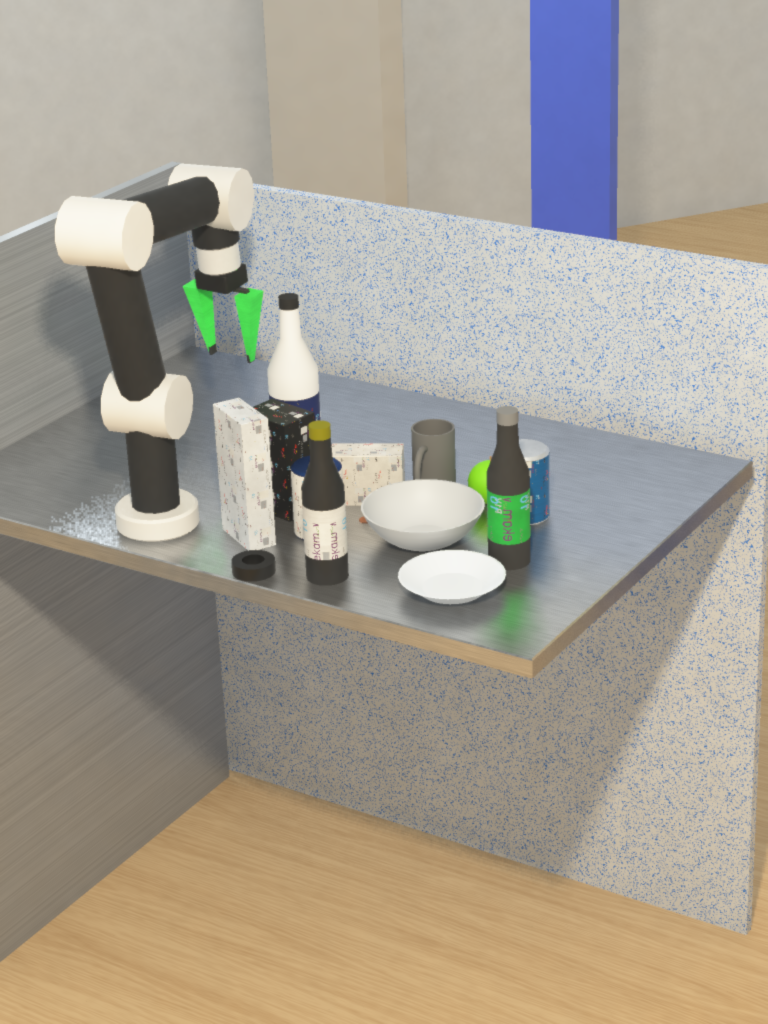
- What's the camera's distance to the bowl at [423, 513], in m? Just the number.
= 3.24
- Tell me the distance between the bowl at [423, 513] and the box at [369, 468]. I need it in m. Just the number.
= 0.11
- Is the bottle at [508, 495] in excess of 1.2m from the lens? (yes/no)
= Yes.
